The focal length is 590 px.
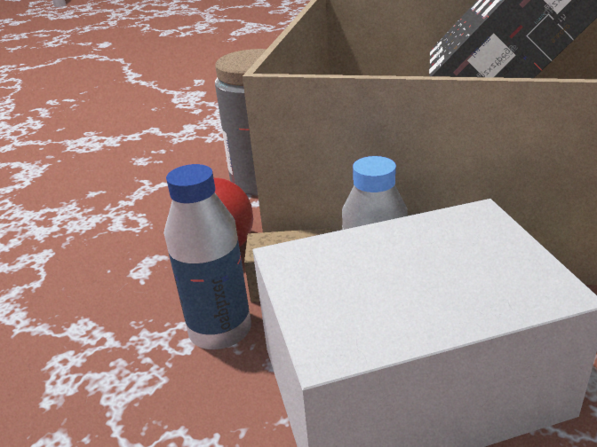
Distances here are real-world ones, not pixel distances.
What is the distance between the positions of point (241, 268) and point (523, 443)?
0.219 m

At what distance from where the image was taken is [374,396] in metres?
0.301

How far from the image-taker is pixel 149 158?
0.729 metres

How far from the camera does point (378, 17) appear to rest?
26.78 inches

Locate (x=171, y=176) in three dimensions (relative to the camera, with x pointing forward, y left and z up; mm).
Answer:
(392, 83, 31)

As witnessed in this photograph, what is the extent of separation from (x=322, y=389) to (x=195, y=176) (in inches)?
6.70

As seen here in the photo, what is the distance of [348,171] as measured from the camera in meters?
0.464

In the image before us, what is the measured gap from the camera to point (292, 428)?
37.1cm

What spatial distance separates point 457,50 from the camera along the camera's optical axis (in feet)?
1.512

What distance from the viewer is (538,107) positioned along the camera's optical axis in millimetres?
402

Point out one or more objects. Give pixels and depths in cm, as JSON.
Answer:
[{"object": "bottle", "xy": [205, 260], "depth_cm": 40.0}, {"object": "box", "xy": [426, 332], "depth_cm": 31.0}]

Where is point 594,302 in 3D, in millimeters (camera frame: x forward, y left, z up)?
(318, -163, -44)

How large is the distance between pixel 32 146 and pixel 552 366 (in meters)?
0.689

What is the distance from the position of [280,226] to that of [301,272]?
15.0 centimetres

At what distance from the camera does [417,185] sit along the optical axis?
457 millimetres
